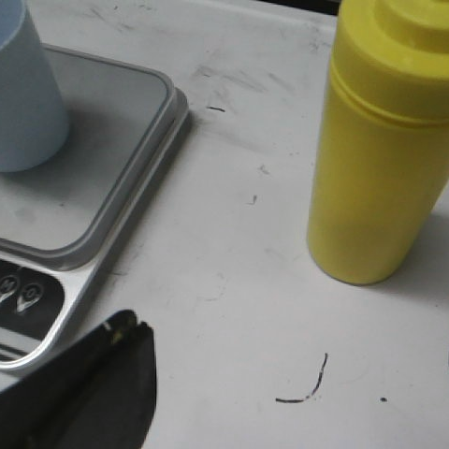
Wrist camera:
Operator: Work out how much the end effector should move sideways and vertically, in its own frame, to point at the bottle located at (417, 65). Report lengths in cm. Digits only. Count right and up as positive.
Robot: (3.6, 6.3)
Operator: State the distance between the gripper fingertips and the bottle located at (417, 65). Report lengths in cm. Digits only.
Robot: 9.0
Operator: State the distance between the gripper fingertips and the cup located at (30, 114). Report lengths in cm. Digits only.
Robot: 20.1
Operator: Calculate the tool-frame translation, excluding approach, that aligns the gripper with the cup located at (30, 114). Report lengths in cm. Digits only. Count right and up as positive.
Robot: (-13.8, 3.5)
